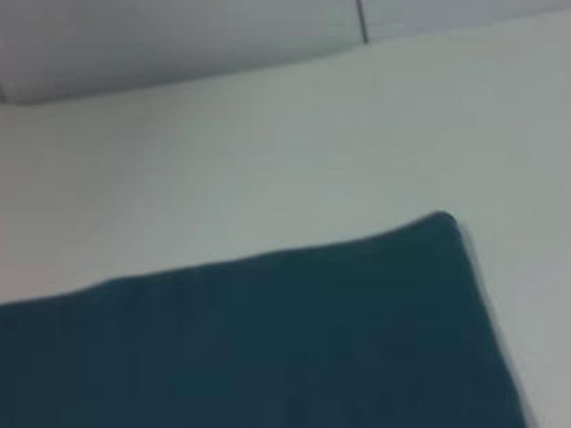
[request] In three-dimensional space, how far apart are point x=556, y=219 and point x=522, y=202 in centimetres? Answer in JSON.
[reply] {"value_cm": 2.9}
[request] If you stretched a string from point x=28, y=218 straight to point x=275, y=27, how long would it be in centimetres? Answer in JSON.
[reply] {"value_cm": 30.7}
[request] Estimate how far from the lens point x=275, y=27 is. Answer in centimetres. Answer in JSON.
[reply] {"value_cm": 81.4}
[request] Depth ordering question: point x=337, y=270 in front of point x=428, y=383 relative to the camera? Answer in JSON.
[reply] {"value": false}
[request] Tell me the distance from the viewpoint to point x=139, y=344. Answer in centimetres. Answer in JSON.
[reply] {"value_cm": 46.8}
[request] camera to point x=28, y=218 distance pls
Answer in centimetres. Answer in JSON.
[reply] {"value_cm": 64.8}
[request] In this picture, how far from the camera is point x=556, y=219 in centimetres? Answer in JSON.
[reply] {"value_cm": 48.5}
